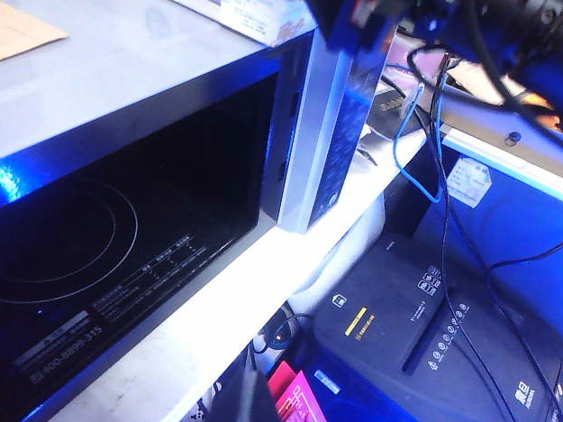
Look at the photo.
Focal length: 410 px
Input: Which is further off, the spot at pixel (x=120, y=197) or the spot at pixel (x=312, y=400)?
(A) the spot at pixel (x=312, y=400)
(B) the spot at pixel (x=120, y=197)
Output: (A)
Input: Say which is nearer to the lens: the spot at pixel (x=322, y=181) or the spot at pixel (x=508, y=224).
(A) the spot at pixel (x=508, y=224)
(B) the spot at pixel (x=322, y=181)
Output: (B)
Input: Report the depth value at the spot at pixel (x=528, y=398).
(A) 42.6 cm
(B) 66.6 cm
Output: (B)
